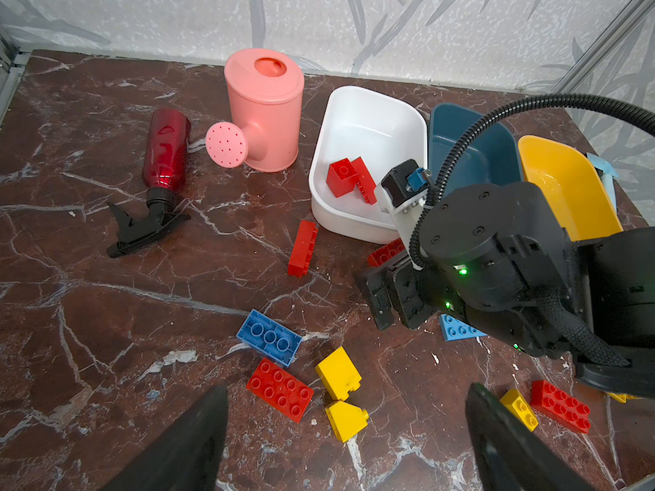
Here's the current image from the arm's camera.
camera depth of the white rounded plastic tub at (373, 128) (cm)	50.3
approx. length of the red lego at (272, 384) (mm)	63
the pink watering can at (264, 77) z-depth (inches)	13.2
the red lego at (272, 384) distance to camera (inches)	11.2
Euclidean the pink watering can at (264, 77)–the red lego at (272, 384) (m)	0.330
